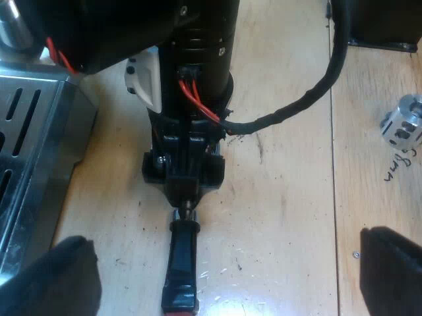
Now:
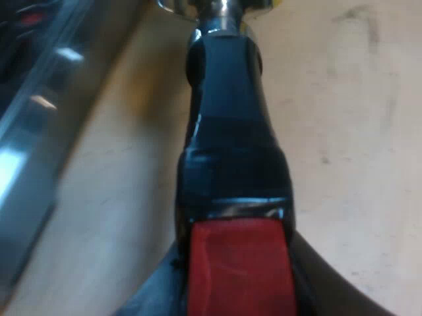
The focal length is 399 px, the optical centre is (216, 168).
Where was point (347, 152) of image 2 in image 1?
[255, 252]
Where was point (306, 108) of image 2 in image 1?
[216, 223]
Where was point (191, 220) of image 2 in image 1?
moved
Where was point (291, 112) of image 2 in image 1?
[204, 230]
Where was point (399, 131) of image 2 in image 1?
[292, 222]
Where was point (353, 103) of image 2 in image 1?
[252, 207]
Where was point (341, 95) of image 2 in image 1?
[241, 204]
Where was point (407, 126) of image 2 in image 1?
[297, 215]
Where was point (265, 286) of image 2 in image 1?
out of view
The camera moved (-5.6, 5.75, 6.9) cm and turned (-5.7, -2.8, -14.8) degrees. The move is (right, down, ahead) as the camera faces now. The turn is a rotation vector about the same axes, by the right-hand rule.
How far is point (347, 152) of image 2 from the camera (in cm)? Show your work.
In image 1: (255, 252)
Lens distortion: small
With the camera's turn undone = (255, 252) rotated by (5.7, 2.8, 14.8) degrees = (256, 222)
Shift in x = 256 − 347 = -91 px
Pixels from centre = 256 − 216 = 40 px
Depth = (focal length × move right − pixels from centre × move ahead) ÷ shift = (399 × (-5.6) − 40 × 6.9) ÷ (-91) = (-2234.4 − 276) ÷ (-91) = -2510.4 ÷ (-91) = 27.6 cm
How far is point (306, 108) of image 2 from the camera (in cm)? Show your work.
In image 1: (216, 223)
Lens distortion: small
With the camera's turn undone = (216, 223) rotated by (5.7, 2.8, 14.8) degrees = (226, 184)
Shift in x = 226 − 306 = -80 px
Pixels from centre = 226 − 216 = 10 px
Depth = (focal length × move right − pixels from centre × move ahead) ÷ shift = (399 × (-5.6) − 10 × 6.9) ÷ (-80) = (-2234.4 − 69) ÷ (-80) = -2303.4 ÷ (-80) = 28.8 cm
